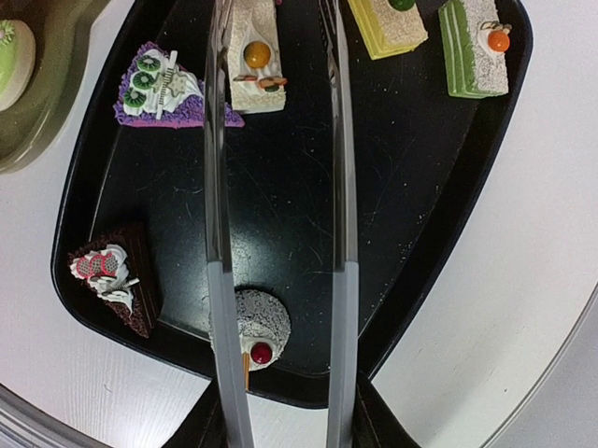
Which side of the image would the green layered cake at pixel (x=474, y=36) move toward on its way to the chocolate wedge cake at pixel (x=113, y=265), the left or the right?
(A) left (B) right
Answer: A
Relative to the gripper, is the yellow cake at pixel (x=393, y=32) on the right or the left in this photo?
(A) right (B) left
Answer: A
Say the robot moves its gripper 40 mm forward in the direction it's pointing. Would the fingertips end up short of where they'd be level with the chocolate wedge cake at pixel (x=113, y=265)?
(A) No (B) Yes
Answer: B
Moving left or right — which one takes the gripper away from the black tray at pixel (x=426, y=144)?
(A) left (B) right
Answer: A
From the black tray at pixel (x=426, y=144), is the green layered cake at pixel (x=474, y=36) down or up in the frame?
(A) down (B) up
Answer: B
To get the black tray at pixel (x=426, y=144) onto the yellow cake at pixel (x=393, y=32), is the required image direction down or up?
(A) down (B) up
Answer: B
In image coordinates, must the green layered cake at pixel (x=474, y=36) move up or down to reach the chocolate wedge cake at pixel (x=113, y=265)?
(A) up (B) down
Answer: B
